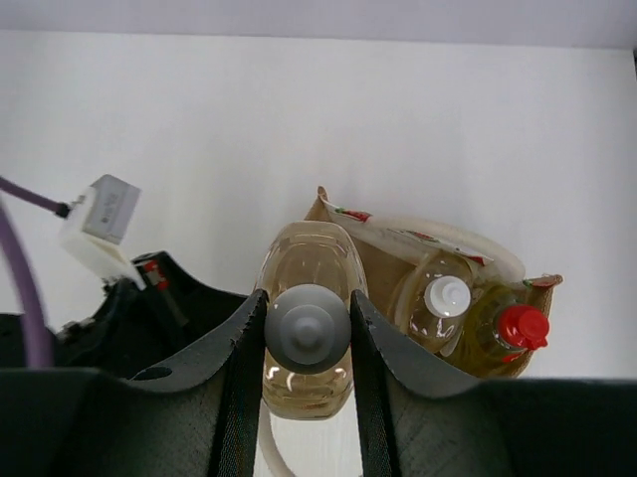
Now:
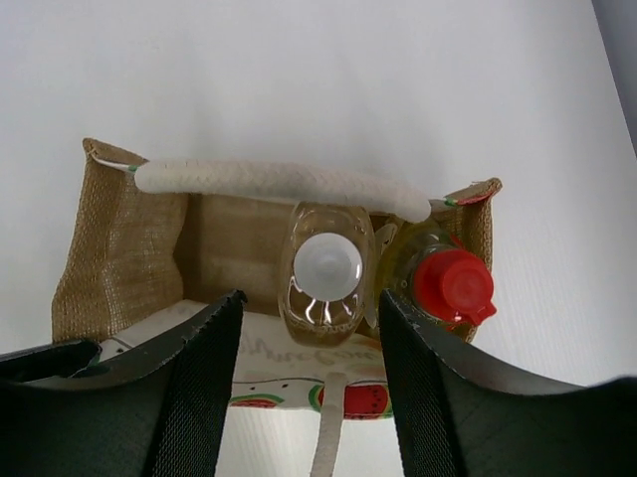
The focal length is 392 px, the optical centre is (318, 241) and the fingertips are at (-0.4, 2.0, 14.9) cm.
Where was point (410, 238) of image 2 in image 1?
[495, 297]
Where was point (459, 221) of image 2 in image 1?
[527, 297]
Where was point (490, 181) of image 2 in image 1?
[555, 276]
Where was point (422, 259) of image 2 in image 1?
[505, 308]
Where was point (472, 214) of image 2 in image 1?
[538, 294]
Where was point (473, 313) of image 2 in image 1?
[534, 341]
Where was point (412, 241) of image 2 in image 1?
[497, 299]
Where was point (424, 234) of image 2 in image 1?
[506, 296]
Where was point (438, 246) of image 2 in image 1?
[518, 304]
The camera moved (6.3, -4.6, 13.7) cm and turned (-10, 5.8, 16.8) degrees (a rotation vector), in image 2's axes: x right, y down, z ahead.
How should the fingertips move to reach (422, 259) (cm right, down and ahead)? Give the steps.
In image 1: (505, 308)
Lens distortion: small
Without the rotation = (505, 308) rotated by (10, -5.8, -16.8) degrees = (459, 190)
Shift in y = 190 − 259 = -69 px
Pixels from centre = 190 − 241 = -51 px
Depth = (focal length × move down − pixels from centre × move ahead) / shift = (392 × (-4.6) − (-51) × 13.7) / (-69) = (-1803.2 − (-698.7)) / (-69) = -1104.5 / (-69) = 16.0 cm
Right of the camera = (x − centre x) × depth / focal length = (422 − 318) × 16.0 / 392 = 4.2 cm
Down from the camera = (y − centre y) × depth / focal length = (259 − 241) × 16.0 / 392 = 0.7 cm
Offset = (right, down, depth) − fingertips = (4.2, 0.7, 16.0) − (-0.4, 2.0, 14.9) = (4.6, -1.3, 1.1) cm
Would the fingertips close on that exact spot? no
